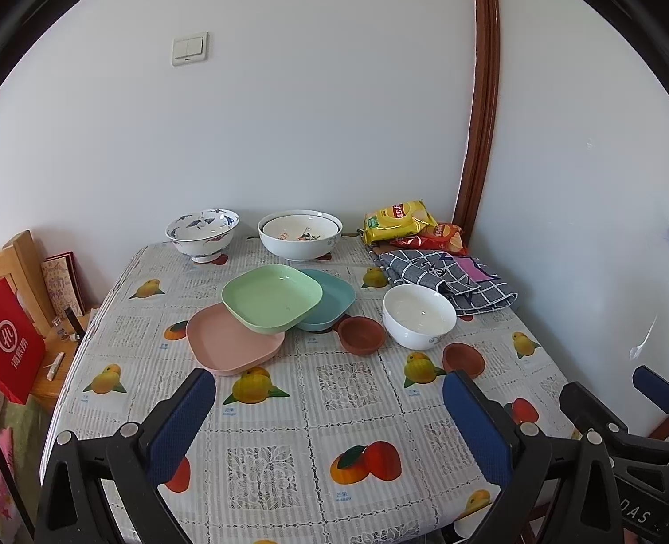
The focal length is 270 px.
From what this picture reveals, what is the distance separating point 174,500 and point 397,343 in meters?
0.39

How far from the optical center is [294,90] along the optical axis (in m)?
0.57

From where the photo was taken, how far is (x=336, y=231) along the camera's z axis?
2.121 ft

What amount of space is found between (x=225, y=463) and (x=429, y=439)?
0.25 metres

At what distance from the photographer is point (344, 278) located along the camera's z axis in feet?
1.85

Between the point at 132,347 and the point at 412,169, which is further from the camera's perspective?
the point at 412,169

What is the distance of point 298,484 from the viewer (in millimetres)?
226

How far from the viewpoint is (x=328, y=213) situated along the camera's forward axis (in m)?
0.76

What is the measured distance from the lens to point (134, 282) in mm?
496

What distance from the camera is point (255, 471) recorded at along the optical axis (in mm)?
233

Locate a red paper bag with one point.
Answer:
(9, 344)

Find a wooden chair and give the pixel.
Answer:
(15, 260)

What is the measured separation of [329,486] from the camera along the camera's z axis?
22.7 centimetres

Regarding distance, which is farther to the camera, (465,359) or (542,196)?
(542,196)

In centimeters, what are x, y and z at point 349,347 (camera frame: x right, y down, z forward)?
(2.2, 10.8, 37.9)

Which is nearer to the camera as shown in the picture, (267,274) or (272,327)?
(272,327)

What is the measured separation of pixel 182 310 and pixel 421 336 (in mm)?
411

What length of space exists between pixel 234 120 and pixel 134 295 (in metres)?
0.47

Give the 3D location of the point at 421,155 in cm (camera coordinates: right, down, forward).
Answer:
(25.5, -34.7, 72.3)
